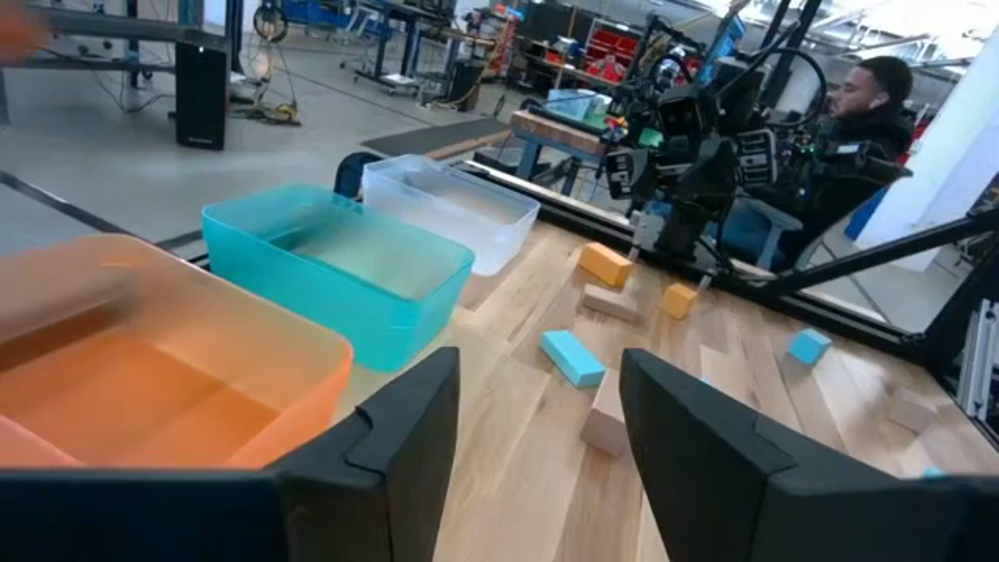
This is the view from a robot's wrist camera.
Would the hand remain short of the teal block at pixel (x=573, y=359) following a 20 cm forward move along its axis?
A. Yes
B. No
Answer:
A
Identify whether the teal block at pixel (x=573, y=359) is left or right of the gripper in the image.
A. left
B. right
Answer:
B
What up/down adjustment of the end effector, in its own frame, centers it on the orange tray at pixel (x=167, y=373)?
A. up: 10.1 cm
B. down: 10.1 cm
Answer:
B
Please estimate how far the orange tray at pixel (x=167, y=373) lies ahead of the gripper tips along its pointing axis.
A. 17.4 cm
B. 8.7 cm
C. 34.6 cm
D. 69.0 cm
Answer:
A
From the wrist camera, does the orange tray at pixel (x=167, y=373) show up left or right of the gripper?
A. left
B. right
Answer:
A
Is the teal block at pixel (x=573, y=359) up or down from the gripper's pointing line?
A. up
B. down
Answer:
B
